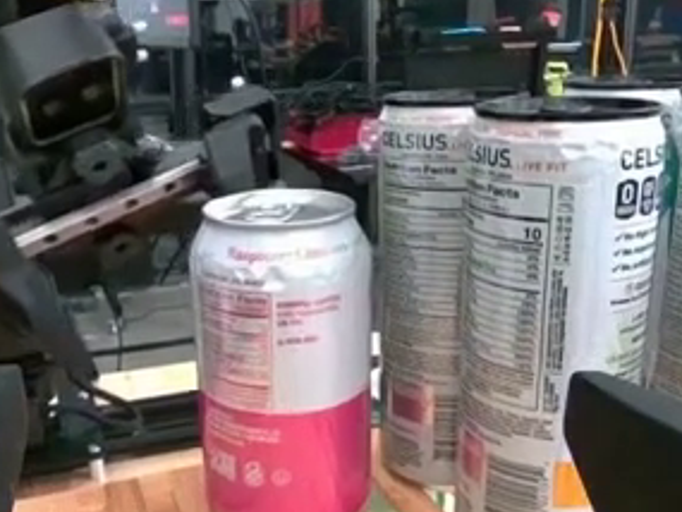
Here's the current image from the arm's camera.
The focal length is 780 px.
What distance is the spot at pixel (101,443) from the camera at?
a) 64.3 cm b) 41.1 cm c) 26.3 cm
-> a
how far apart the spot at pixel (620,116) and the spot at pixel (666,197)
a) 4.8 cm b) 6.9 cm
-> b
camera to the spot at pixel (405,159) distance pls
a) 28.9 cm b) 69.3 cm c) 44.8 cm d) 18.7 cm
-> a
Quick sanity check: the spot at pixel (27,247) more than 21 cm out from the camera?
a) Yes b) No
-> a
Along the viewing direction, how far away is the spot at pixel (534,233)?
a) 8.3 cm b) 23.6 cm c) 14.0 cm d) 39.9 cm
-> b
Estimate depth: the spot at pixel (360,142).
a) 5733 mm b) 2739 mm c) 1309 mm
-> b
